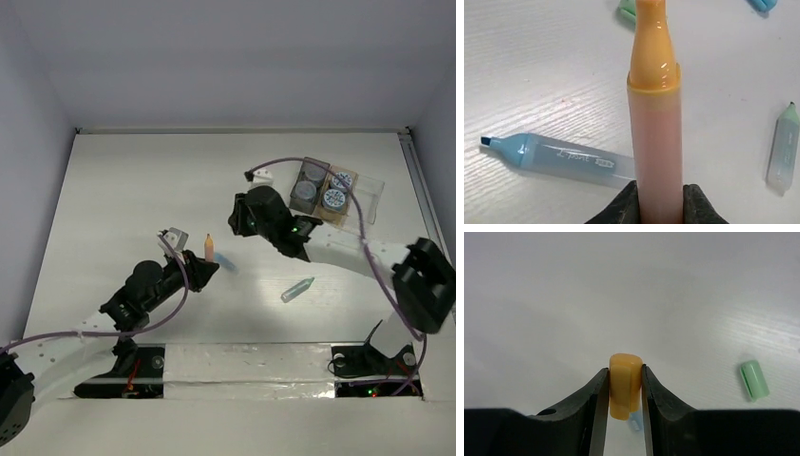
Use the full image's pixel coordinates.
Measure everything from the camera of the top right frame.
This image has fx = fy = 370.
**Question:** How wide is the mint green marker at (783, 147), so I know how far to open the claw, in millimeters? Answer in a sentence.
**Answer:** The estimated width of the mint green marker at (783, 147) is 25 millimeters.

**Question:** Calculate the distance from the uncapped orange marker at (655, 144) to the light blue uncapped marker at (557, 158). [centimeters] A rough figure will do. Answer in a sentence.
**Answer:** As the crow flies, the uncapped orange marker at (655, 144) to the light blue uncapped marker at (557, 158) is 16 centimeters.

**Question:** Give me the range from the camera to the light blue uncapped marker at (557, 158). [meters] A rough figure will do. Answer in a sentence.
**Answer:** The distance between the lens and the light blue uncapped marker at (557, 158) is 0.24 meters.

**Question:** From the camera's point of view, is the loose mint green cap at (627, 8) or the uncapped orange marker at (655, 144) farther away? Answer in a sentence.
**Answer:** Looking at the uncapped orange marker at (655, 144) and the loose mint green cap at (627, 8), the one further back is the loose mint green cap.

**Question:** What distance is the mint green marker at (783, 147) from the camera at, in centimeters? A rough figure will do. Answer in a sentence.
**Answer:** Along the camera's viewing axis, the mint green marker at (783, 147) is 35 centimeters out.

